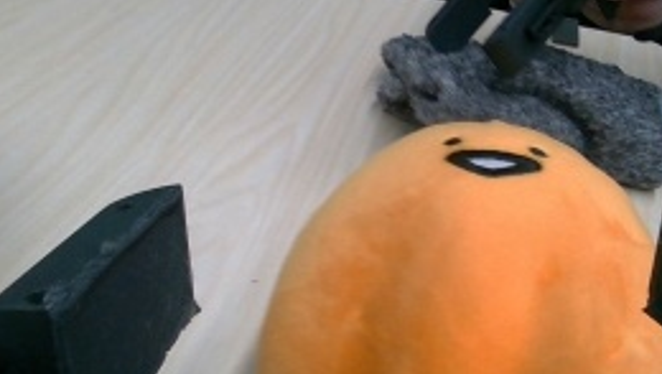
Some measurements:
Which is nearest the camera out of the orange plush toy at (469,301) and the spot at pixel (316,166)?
orange plush toy at (469,301)

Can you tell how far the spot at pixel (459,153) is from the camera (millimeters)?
166

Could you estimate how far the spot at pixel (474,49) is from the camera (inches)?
13.0

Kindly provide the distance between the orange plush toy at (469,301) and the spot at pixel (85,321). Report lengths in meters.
0.090

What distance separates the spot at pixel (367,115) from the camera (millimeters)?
347

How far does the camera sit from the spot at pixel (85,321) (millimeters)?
69

